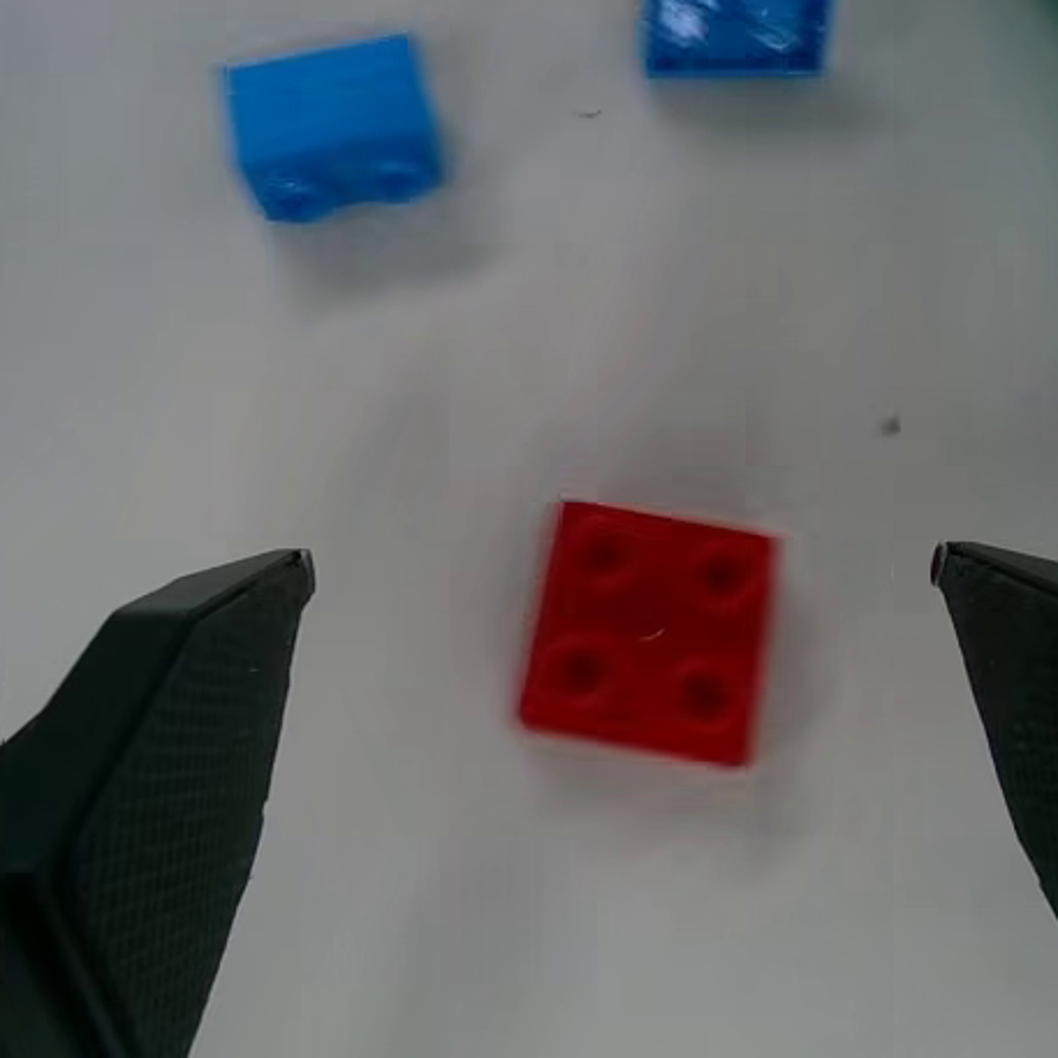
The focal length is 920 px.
Operator: Find the depth of the red block at pixel (656, 605). Answer in a sentence.
Robot: From the lens, the red block at pixel (656, 605) is about 0.120 m away.
Operator: How wide should I open the fingers to get around the red block at pixel (656, 605)? Answer in a sentence.
Robot: In reality, the red block at pixel (656, 605) is 0.029 m wide.
Operator: For the blue block at pixel (332, 126), is its width over 0.01 m? True or false?
Robot: true
Operator: Compute the norm of the vector from the blue block at pixel (332, 126) to the red block at pixel (656, 605). Answer in a sentence.
Robot: The Euclidean distance from the blue block at pixel (332, 126) to the red block at pixel (656, 605) measures 0.088 m.
